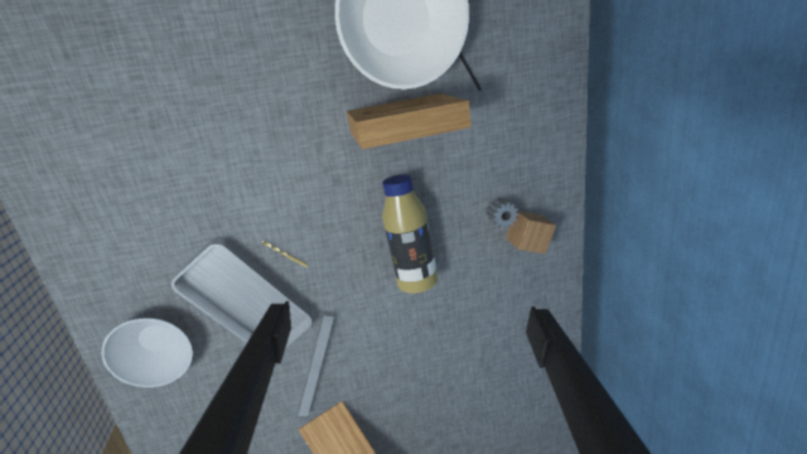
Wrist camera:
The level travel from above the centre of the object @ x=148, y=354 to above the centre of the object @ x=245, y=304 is 10.7 centimetres.
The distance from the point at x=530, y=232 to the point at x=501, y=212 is 4.0 centimetres.
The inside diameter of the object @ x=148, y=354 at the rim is 7.9 centimetres.
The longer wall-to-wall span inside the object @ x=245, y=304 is 13.5 centimetres.
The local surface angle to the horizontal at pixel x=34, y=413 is 90 deg.
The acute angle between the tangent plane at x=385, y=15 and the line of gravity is 90 deg.
